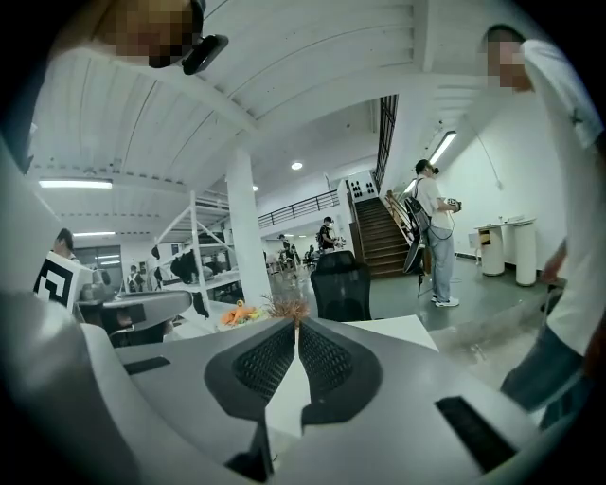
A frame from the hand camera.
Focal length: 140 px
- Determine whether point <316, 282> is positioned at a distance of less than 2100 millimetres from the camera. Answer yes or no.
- yes
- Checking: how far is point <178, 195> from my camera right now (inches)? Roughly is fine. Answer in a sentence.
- Measured from the camera, point <178, 195> is 84 inches away.
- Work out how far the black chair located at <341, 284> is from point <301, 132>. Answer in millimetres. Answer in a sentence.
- In the real scene, the black chair located at <341, 284> and point <301, 132> are separated by 5640 millimetres, point to point.
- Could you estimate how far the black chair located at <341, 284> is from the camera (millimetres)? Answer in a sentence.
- The range from the camera to the black chair located at <341, 284> is 1128 millimetres.
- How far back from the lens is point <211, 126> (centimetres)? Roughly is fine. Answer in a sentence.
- The distance between the lens and point <211, 126> is 125 centimetres.
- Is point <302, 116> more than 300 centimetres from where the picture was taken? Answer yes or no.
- no
